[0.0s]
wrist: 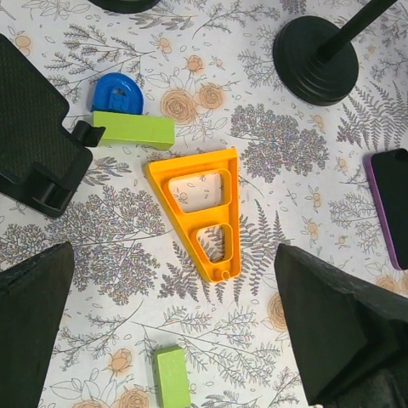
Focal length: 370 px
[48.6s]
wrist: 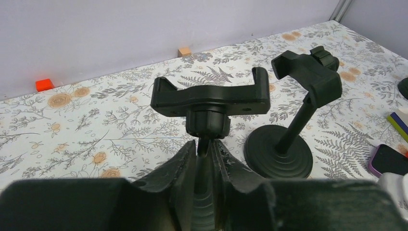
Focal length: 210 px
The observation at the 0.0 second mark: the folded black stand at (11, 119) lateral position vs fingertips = 10 centimeters left
